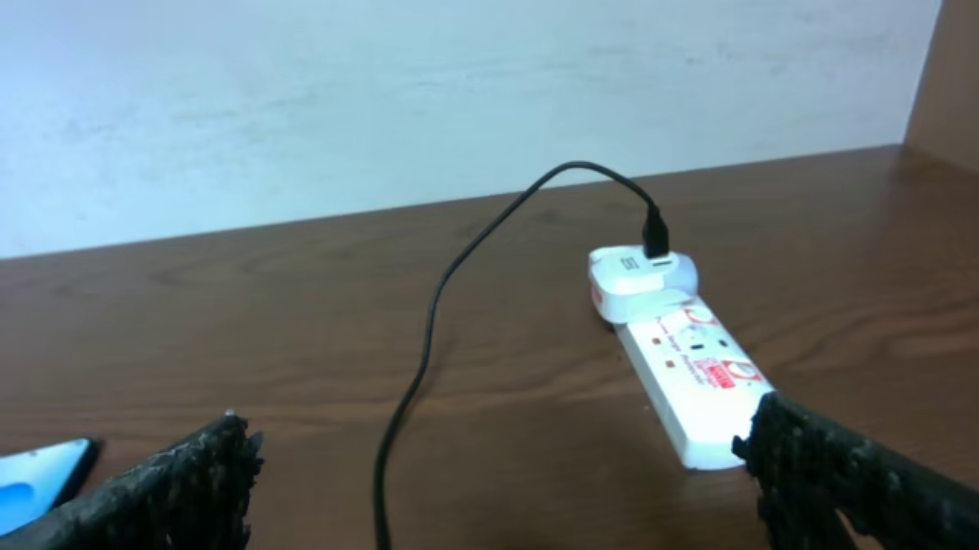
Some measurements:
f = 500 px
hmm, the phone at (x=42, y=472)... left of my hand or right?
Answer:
left
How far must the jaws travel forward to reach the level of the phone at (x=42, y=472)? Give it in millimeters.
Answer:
155 millimeters
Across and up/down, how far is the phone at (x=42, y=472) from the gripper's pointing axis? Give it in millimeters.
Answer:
left 278 millimeters, down 171 millimeters
